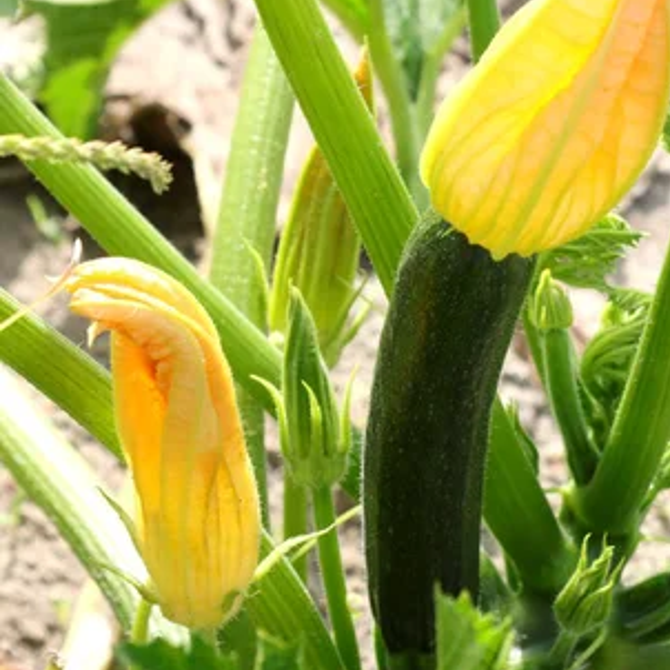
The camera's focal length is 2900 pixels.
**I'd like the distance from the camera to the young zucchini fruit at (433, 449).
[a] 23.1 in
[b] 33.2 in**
[b]

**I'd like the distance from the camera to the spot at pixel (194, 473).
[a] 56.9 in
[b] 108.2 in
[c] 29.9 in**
[c]

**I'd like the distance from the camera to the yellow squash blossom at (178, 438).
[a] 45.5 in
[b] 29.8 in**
[b]

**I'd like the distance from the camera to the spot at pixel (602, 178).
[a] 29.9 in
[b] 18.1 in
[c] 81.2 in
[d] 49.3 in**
[a]

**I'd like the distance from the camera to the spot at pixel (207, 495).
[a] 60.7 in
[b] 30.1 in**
[b]

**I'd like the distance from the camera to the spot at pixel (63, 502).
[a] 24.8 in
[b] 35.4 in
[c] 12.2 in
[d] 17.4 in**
[b]

